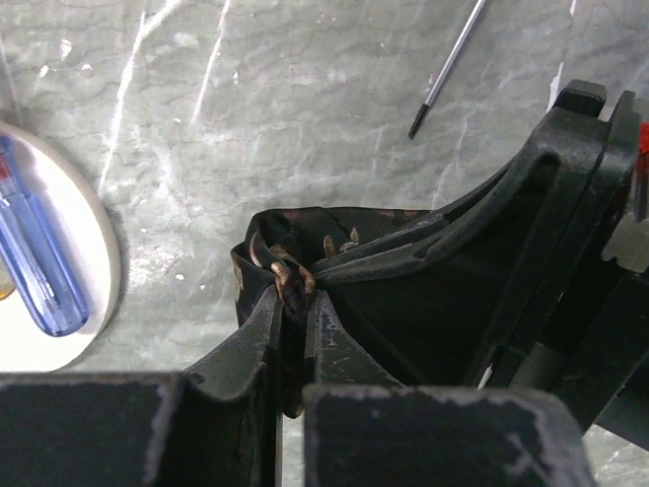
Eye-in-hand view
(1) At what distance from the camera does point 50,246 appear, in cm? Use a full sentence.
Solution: In camera coordinates, point 50,246 has a depth of 17.4 cm.
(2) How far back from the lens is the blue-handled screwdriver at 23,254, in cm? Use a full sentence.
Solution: The z-distance from the camera to the blue-handled screwdriver at 23,254 is 16.7 cm.
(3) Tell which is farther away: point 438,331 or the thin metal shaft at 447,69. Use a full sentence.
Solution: Measured from the camera, the farther of point 438,331 and the thin metal shaft at 447,69 is the thin metal shaft at 447,69.
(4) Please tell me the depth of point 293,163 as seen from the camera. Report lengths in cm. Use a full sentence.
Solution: Point 293,163 lies at roughly 18.1 cm from the camera.
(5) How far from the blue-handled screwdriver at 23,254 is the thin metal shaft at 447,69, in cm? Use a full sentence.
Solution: The direct distance between the thin metal shaft at 447,69 and the blue-handled screwdriver at 23,254 works out to 17.7 cm.
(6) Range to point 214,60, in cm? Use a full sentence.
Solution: In this image, the depth of point 214,60 is roughly 17.0 cm.
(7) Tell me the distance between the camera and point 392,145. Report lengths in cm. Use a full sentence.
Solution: The distance from the camera to point 392,145 comes out to 17.8 cm.
